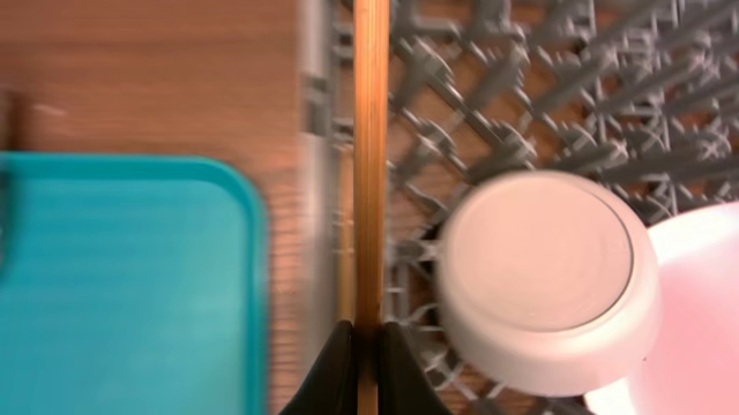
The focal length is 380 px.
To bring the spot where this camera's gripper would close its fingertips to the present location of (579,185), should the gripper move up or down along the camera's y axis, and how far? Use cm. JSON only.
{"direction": "up", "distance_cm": 4.5}

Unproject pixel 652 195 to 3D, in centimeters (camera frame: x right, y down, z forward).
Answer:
(20.8, -0.8, 26.8)

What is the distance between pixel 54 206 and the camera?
0.249 metres

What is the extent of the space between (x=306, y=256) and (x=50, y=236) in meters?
0.201

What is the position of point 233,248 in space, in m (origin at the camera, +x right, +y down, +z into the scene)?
(-0.091, 0.029, 0.258)

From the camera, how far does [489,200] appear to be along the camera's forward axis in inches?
7.66

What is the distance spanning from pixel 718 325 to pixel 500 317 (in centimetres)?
12.1

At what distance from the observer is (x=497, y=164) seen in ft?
0.818

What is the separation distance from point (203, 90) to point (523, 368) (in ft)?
0.876

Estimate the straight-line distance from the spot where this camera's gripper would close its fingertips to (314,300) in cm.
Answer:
7.2

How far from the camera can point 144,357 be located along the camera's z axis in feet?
0.799

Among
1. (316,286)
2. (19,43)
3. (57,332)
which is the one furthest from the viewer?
(19,43)

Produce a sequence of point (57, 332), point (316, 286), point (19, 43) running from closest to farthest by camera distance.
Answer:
1. point (316, 286)
2. point (57, 332)
3. point (19, 43)

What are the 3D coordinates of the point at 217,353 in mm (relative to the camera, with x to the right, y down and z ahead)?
(-99, 98, 248)

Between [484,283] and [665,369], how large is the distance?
0.127 meters

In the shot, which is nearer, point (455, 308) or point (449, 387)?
point (455, 308)

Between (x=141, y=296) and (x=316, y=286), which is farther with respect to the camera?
(x=141, y=296)

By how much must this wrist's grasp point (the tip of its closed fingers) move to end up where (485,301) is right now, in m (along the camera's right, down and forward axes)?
(0.055, 0.009, 0.076)

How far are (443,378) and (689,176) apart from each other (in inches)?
8.85

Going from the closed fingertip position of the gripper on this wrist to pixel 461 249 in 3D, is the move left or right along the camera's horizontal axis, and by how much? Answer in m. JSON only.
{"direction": "right", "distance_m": 0.048}

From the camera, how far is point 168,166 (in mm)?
249

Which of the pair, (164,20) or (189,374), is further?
(164,20)

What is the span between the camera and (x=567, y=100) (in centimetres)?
26.4

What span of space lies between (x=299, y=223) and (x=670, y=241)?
0.217m

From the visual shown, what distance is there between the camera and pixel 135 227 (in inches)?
9.96

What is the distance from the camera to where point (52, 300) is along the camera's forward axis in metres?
0.242

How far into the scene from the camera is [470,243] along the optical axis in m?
0.187
